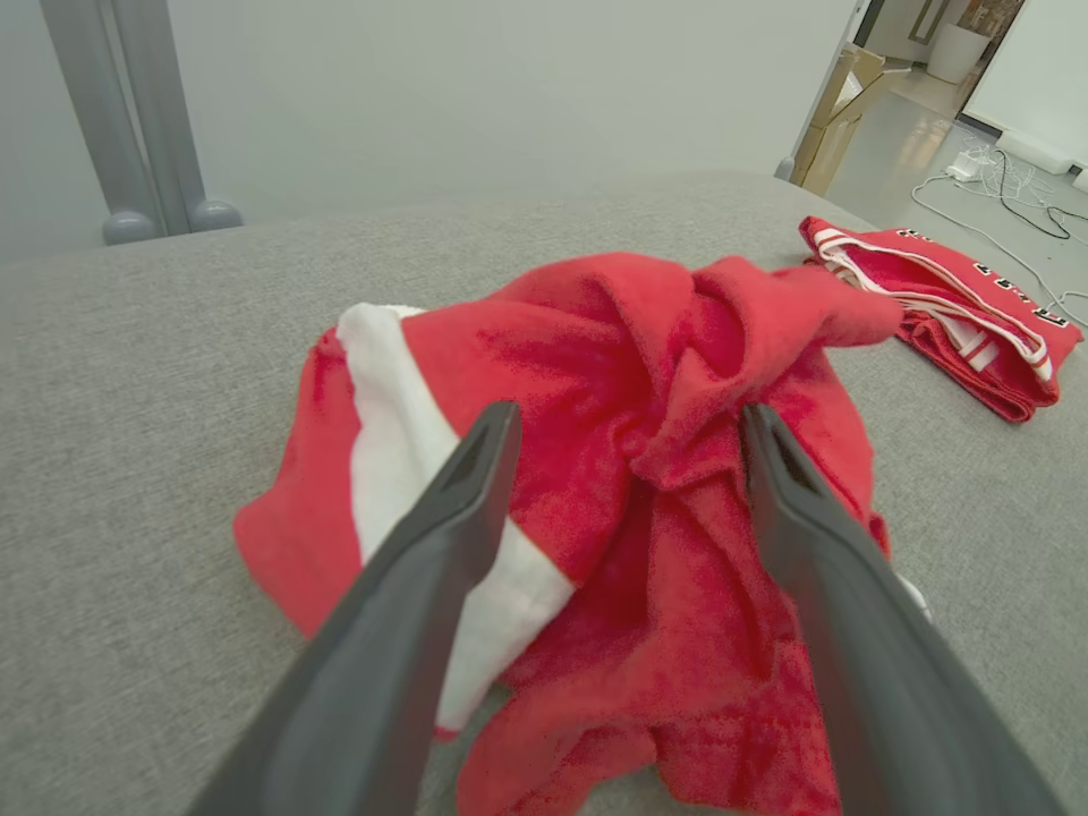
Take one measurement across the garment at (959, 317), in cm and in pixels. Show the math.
Actual span ≈ 16.9 cm
Edge pixels: (809, 217), (1056, 382)
Span in the image = √((1056 − 809)² + (382 − 217)²) = 297 px
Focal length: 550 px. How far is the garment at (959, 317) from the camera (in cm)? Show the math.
Depth = focal length × actual span / span in the image = 550 × 16.9 / 297 = 31.3 cm
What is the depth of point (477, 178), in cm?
66.6
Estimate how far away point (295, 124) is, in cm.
50.6
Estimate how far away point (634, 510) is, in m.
0.11
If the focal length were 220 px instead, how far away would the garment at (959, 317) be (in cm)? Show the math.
Depth = focal length × actual span / span in the image = 220 × 16.9 / 297 = 12.5 cm
